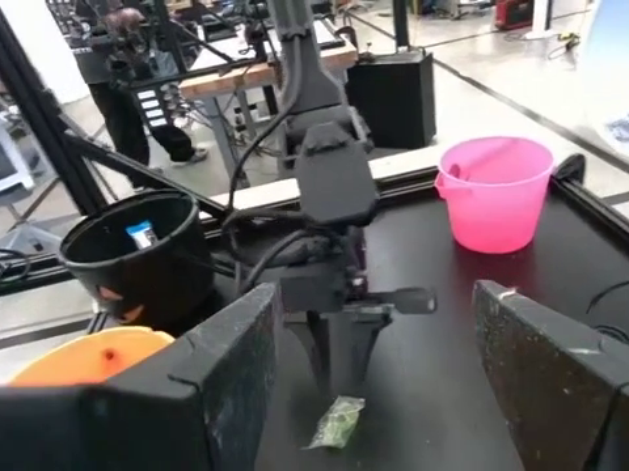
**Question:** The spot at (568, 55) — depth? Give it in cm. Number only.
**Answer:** 372

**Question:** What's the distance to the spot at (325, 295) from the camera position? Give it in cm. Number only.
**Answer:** 34

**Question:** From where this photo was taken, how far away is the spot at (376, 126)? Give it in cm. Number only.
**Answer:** 273

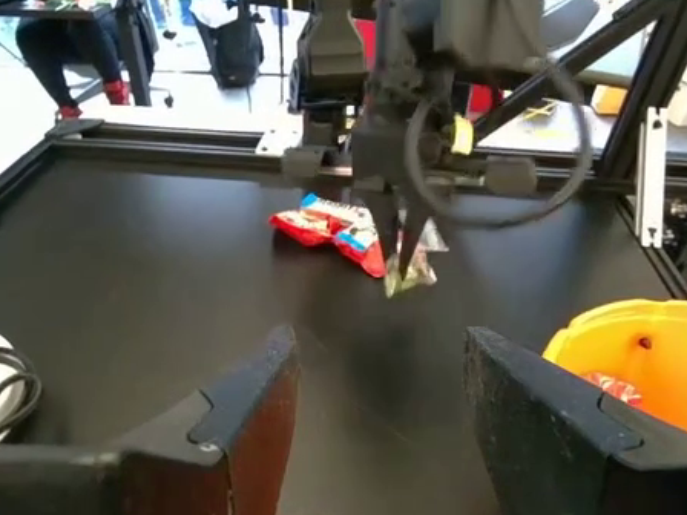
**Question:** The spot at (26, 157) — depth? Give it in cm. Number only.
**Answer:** 61

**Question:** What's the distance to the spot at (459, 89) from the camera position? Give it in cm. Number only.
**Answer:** 35

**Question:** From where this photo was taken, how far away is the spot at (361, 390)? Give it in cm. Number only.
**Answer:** 38

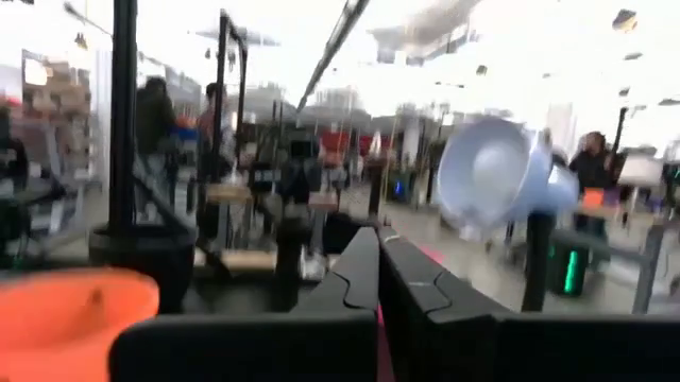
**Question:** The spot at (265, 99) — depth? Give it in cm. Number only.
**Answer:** 498

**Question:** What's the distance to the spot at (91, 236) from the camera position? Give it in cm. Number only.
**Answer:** 57

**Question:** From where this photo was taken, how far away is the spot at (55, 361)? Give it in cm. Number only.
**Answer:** 27

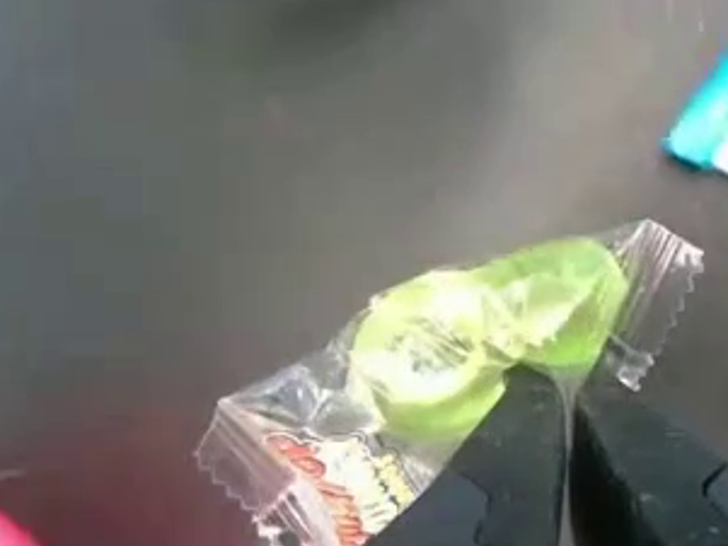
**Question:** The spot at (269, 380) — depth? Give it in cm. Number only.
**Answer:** 21

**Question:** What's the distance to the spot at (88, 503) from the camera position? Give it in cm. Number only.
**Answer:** 23

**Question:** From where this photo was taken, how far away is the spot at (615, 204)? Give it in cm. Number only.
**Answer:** 19

